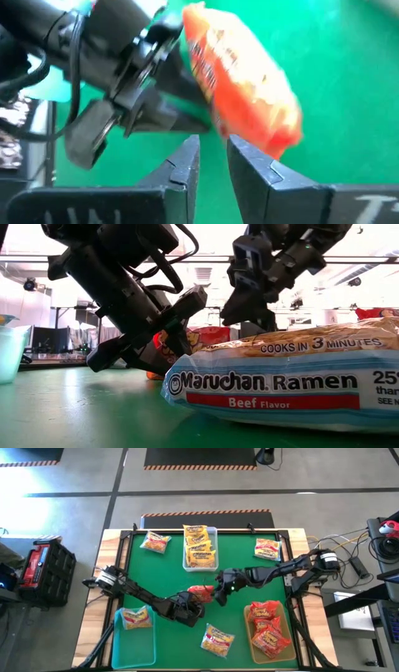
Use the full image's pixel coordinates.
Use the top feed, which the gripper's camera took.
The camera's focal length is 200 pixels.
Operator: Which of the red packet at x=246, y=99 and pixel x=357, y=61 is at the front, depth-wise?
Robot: The red packet at x=246, y=99, it seems.
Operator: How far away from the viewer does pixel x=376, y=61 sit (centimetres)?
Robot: Estimated at 16 cm.
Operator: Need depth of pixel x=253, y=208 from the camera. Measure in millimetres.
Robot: The camera is 73 mm from pixel x=253, y=208.
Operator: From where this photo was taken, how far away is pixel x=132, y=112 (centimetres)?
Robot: The camera is 16 cm from pixel x=132, y=112.
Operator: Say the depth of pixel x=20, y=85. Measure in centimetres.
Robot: I'd say 14 cm.
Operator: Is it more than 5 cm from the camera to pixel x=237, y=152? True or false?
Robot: true
